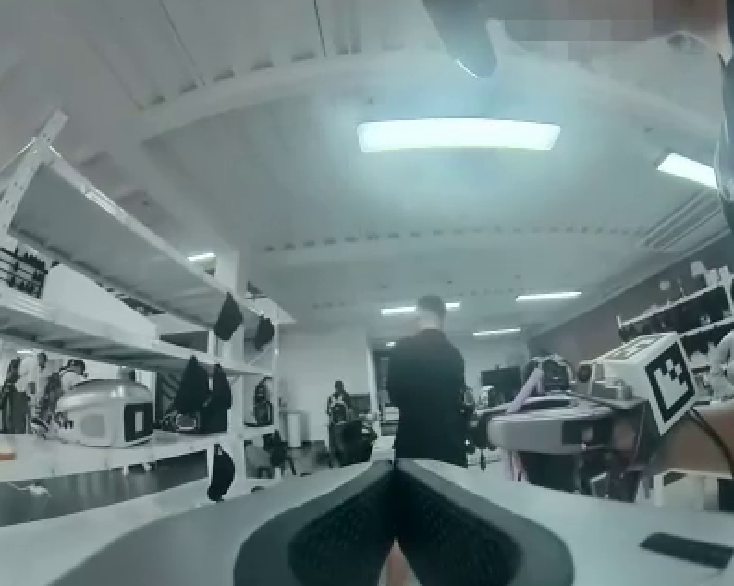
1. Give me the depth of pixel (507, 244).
318.1cm
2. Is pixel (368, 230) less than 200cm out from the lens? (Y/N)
N
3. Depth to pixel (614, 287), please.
411.9cm
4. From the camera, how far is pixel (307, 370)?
537.3cm
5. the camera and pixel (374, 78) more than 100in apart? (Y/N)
N
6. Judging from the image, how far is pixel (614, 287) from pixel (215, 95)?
617.3cm
